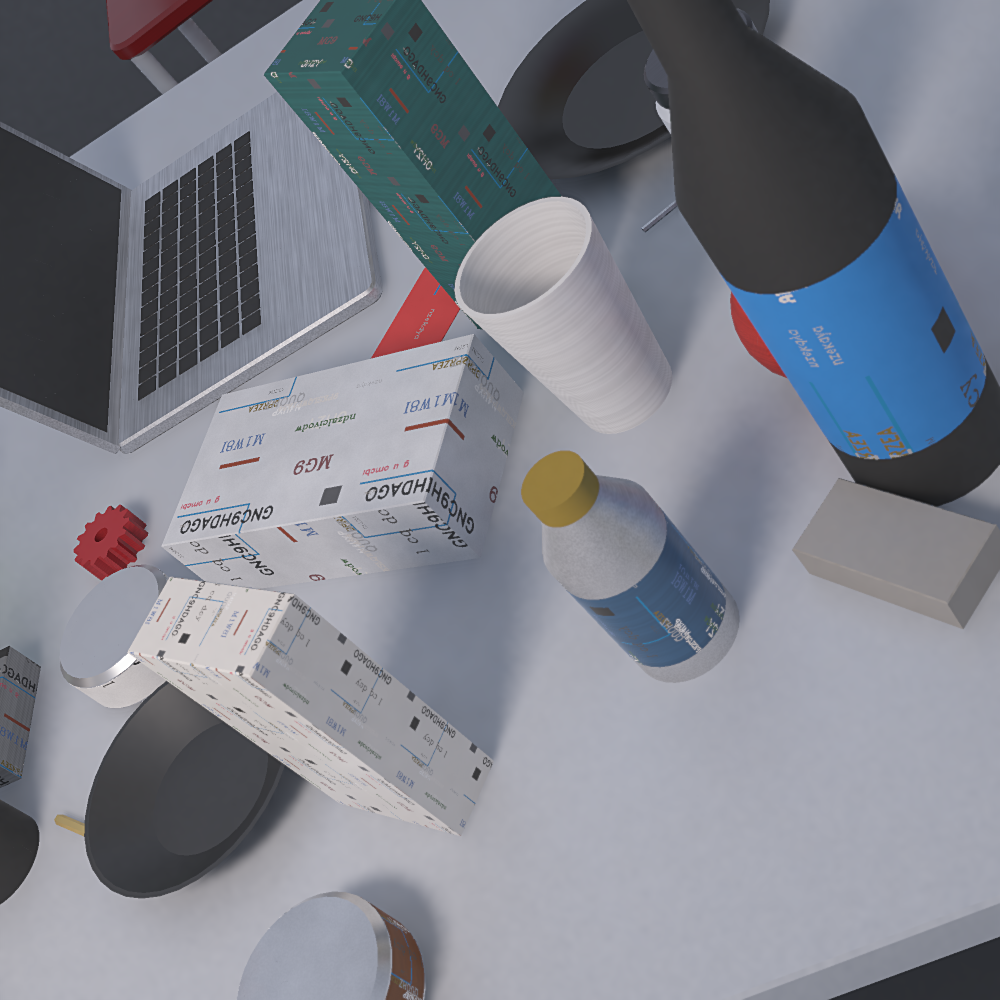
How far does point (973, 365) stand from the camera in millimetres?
615

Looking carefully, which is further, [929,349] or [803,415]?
[803,415]

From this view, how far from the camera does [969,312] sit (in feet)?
2.315

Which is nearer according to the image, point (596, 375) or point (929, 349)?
point (929, 349)

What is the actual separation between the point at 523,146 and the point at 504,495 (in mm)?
194

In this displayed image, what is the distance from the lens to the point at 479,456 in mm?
802

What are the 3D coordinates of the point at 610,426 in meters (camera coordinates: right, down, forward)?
(0.059, -0.039, 0.784)

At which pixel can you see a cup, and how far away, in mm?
(570,321), 717 mm

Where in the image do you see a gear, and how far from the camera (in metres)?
(110, 542), 0.961 metres

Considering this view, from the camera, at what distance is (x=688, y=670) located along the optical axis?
0.664 metres

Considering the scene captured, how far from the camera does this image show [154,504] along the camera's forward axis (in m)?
0.994

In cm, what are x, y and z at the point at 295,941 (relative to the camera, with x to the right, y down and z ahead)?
(-9.2, 19.8, 66.0)

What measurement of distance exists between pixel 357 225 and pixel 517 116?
136mm

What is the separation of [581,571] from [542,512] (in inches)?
1.30

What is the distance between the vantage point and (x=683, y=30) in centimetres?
49.7

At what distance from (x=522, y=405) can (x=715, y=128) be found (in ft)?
1.119

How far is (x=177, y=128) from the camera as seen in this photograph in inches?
52.32

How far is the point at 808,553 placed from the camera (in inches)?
25.48

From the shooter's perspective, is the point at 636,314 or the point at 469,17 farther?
the point at 469,17
